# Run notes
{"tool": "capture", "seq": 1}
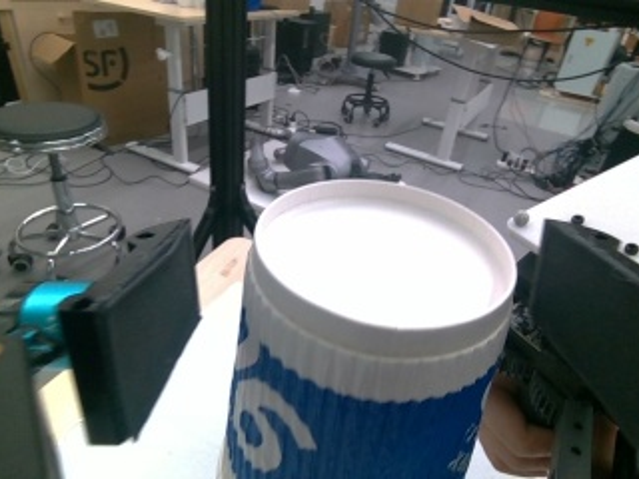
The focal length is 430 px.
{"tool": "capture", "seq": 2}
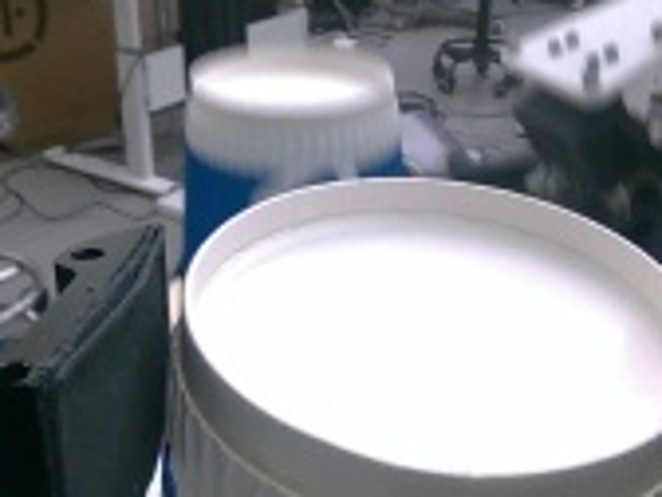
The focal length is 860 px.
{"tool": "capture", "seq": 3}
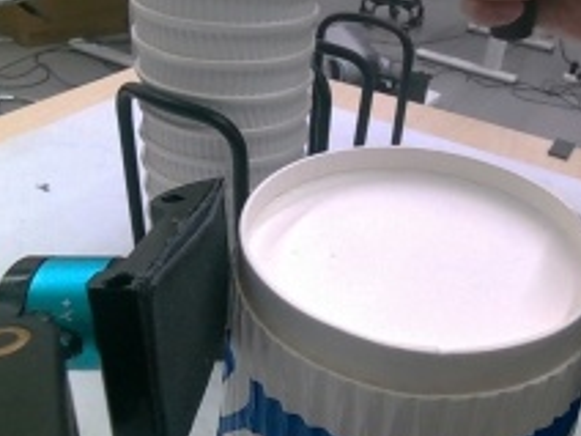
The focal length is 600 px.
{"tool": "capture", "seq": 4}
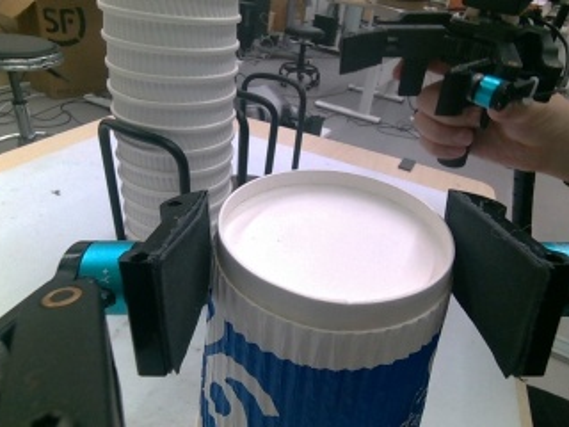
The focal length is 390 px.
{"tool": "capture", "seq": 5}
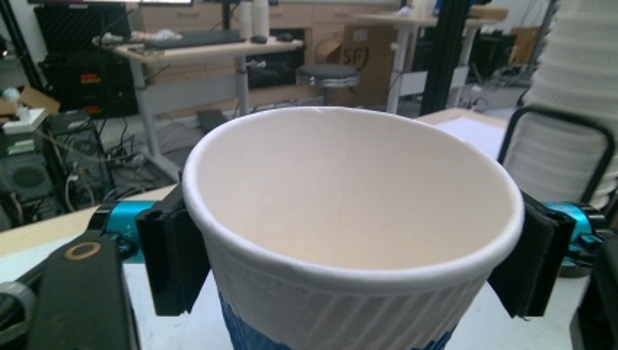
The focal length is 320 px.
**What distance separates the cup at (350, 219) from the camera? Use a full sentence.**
The z-distance from the camera to the cup at (350, 219) is 0.11 metres.

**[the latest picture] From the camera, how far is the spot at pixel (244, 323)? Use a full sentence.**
The depth of the spot at pixel (244, 323) is 0.07 metres.

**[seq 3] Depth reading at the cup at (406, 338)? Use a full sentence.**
The scene depth at the cup at (406, 338) is 0.07 metres.

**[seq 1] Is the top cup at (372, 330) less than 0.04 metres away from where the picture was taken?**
No.

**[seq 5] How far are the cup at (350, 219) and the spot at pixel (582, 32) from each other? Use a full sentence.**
The cup at (350, 219) and the spot at pixel (582, 32) sit about 0.22 metres from each other.

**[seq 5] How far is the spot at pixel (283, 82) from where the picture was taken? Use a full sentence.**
From where the picture was taken, the spot at pixel (283, 82) is about 2.73 metres away.

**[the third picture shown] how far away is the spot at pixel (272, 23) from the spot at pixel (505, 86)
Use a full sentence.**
The estimated distance from the spot at pixel (272, 23) to the spot at pixel (505, 86) is 2.57 metres.

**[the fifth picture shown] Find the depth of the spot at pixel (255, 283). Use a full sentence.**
The spot at pixel (255, 283) has a depth from the camera of 0.06 metres.

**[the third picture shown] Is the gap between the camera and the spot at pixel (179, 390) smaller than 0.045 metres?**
No.

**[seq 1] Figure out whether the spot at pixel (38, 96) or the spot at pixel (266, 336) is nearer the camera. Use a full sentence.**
Of the spot at pixel (266, 336) and the spot at pixel (38, 96), the camera is closer to the spot at pixel (266, 336).

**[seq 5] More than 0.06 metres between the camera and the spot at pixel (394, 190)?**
Yes.

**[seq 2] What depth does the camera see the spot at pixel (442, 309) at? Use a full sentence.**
The spot at pixel (442, 309) appears at a camera distance of 0.10 metres.

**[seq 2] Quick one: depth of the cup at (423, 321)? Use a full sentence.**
The cup at (423, 321) lies at roughly 0.09 metres from the camera.

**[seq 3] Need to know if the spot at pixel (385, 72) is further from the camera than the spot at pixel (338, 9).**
No.

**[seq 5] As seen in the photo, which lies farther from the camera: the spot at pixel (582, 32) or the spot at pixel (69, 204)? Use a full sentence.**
From the camera's viewpoint, the farther of the spot at pixel (582, 32) and the spot at pixel (69, 204) is the spot at pixel (69, 204).

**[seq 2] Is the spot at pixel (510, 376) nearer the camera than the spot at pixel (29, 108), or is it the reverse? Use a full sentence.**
In the depth comparison of the spot at pixel (510, 376) and the spot at pixel (29, 108), the closer one is the spot at pixel (510, 376).

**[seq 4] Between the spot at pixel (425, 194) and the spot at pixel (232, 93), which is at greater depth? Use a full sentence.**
Comparing how far the spot at pixel (425, 194) and the spot at pixel (232, 93) are from the camera, the farther is the spot at pixel (425, 194).

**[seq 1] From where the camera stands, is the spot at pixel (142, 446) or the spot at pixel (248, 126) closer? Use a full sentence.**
Between the spot at pixel (248, 126) and the spot at pixel (142, 446), the nearer to the camera turns out to be the spot at pixel (142, 446).

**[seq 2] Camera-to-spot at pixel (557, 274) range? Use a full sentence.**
The distance from the camera to the spot at pixel (557, 274) is 0.11 metres.

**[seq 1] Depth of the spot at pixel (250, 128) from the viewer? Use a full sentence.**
The spot at pixel (250, 128) sits 2.67 metres from the camera.

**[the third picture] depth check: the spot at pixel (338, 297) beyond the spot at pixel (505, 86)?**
No.

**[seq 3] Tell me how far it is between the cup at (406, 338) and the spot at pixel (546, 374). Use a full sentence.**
The distance separating the cup at (406, 338) and the spot at pixel (546, 374) is roughly 0.02 metres.

